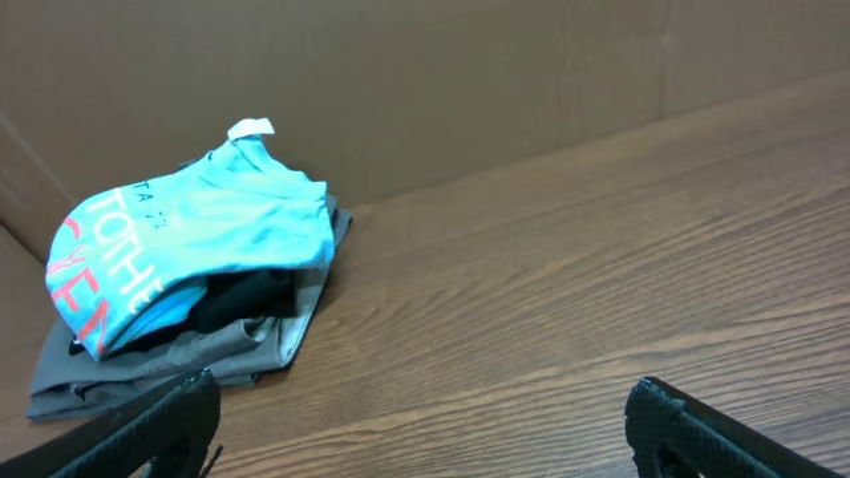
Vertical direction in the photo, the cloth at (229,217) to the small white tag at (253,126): up.
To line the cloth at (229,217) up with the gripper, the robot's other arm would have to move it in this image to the right.
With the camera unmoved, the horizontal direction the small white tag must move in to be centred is right.
